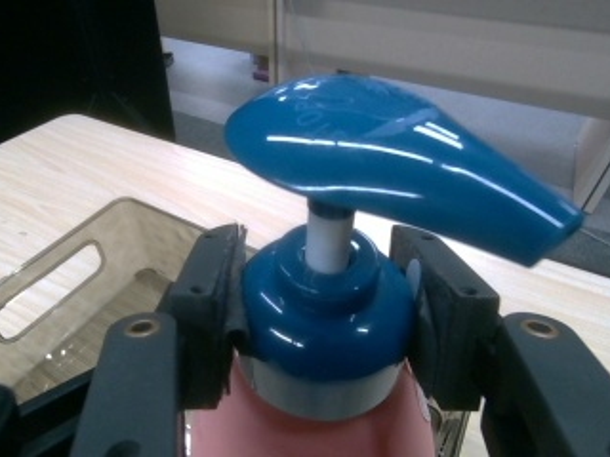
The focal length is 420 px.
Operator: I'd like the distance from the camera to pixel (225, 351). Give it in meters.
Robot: About 0.075 m.
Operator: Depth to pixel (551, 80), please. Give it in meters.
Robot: Looks like 1.236 m.
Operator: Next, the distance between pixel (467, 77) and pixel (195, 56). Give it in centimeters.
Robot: It comes to 178.4 cm.
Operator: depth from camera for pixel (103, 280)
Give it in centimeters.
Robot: Its depth is about 30.8 cm.
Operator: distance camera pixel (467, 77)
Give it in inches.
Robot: 52.2 in from the camera.
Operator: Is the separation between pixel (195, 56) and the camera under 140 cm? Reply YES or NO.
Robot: NO.
